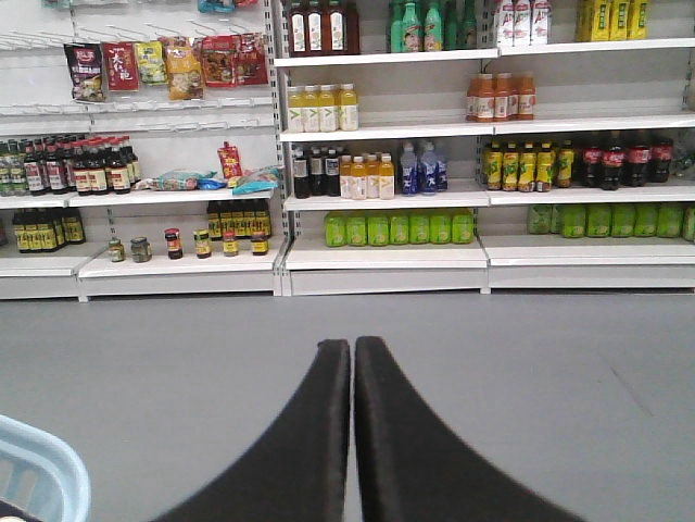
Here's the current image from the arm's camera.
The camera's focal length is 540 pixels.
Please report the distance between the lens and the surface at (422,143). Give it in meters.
2.36
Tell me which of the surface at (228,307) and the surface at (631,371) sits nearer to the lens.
surface at (631,371)
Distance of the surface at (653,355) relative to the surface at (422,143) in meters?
1.20
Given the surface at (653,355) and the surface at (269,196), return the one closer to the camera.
surface at (653,355)
